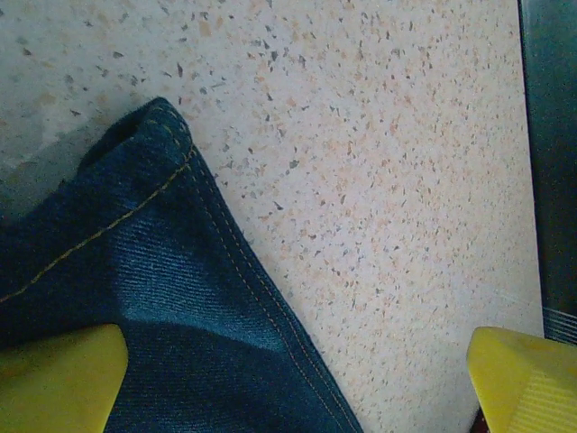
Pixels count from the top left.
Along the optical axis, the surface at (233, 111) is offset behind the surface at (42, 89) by 32 millimeters.
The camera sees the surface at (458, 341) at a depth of 294 millimeters.
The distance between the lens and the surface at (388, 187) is 173 millimeters.
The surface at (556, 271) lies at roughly 438 millimeters from the camera.
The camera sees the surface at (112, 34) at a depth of 82 millimeters.
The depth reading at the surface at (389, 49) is 152 millimeters.
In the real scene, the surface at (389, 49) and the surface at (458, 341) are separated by 249 millimeters, point to point.
